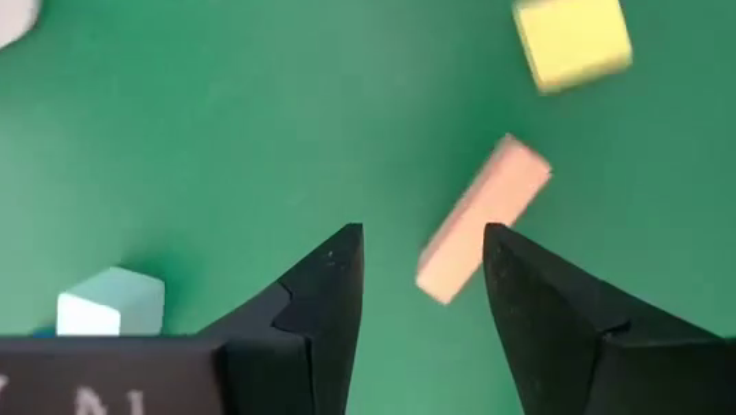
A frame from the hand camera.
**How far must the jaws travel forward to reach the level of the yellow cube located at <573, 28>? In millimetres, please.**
57 millimetres

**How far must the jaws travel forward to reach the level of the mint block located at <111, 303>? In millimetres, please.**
61 millimetres

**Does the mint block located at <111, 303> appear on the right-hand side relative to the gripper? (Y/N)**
N

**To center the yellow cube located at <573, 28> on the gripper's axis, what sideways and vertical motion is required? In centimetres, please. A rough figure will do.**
5 centimetres right; 5 centimetres up

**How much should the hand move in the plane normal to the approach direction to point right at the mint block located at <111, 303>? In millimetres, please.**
128 millimetres left; 61 millimetres down

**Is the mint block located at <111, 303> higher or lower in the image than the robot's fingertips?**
lower

